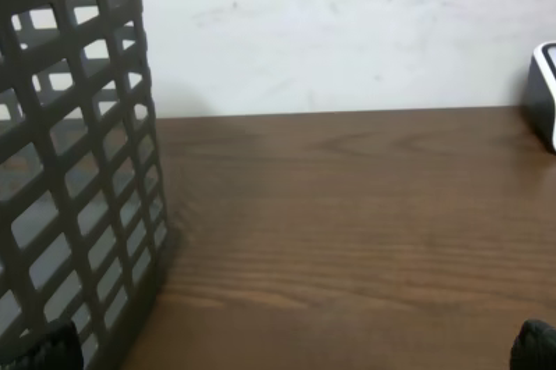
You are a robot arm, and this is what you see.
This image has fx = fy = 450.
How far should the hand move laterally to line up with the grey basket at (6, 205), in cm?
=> 10.2 left
